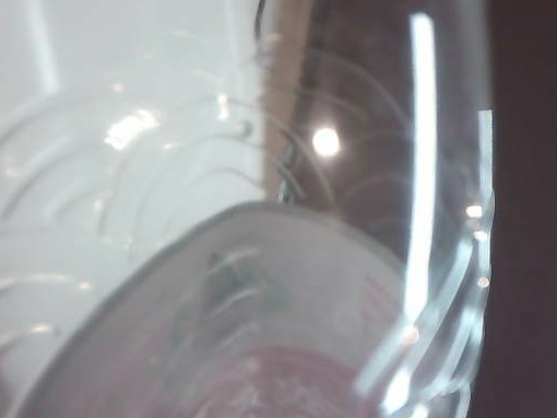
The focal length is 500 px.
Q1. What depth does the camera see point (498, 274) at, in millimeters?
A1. Roughly 430 millimeters from the viewpoint.

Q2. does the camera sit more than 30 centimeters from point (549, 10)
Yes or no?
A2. yes

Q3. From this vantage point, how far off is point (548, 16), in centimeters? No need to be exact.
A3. The camera is 41 centimeters from point (548, 16).

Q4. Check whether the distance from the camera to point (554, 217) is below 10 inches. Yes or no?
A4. no

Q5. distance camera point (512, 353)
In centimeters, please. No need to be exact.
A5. The depth is 43 centimeters.

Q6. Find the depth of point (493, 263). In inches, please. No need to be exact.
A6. Estimated at 17 inches.

